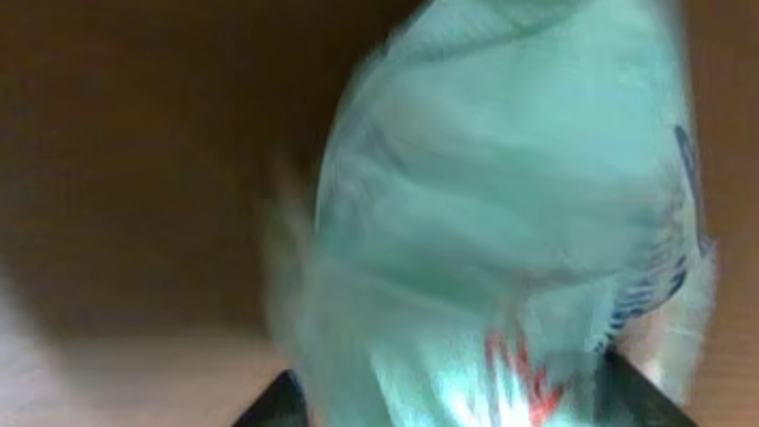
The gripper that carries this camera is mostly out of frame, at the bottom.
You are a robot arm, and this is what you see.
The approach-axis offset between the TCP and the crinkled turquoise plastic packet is 0.008 meters.
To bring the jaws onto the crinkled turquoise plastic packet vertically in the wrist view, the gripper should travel 0.025 meters up.
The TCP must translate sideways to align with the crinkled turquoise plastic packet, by 0.008 meters right.
